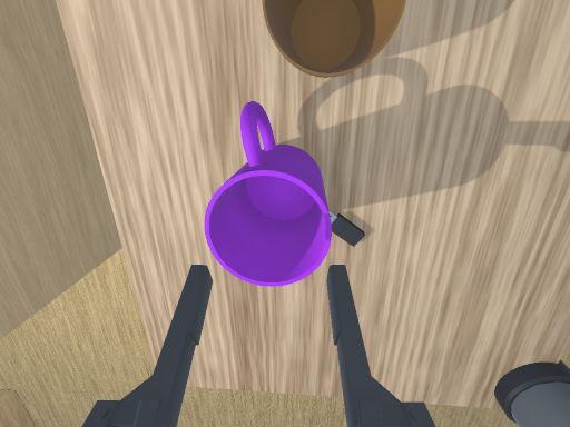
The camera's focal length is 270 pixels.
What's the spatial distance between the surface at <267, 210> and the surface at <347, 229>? around 8.0 centimetres
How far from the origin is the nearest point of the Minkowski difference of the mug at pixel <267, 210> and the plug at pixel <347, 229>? around 1.0 centimetres
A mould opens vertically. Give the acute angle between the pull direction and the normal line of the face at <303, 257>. around 90 degrees
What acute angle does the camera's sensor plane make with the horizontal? around 22 degrees
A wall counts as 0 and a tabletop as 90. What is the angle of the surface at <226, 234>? around 0 degrees
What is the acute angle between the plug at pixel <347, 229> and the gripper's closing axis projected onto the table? around 36 degrees
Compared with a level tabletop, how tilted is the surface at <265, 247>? around 90 degrees
